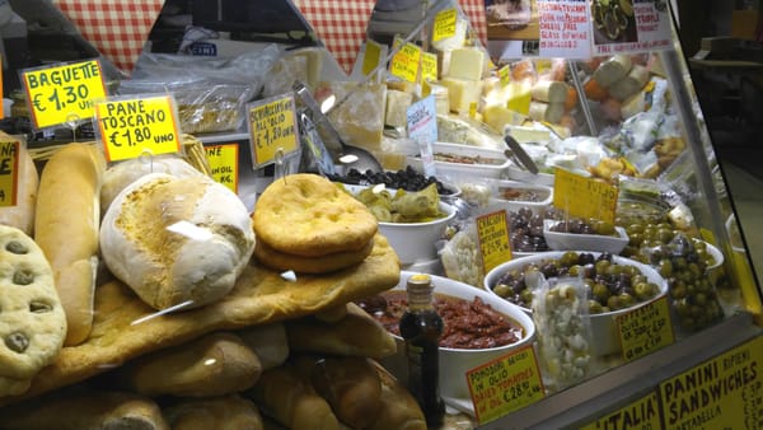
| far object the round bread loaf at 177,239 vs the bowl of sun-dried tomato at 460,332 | The bowl of sun-dried tomato. |
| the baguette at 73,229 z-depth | 1.78 m. |
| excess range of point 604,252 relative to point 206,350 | 0.94 m. |
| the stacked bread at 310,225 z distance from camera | 1.88 m. |
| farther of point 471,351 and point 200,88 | Point 200,88. |
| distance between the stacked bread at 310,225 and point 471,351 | 0.38 m. |
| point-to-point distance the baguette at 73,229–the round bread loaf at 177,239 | 0.15 m. |
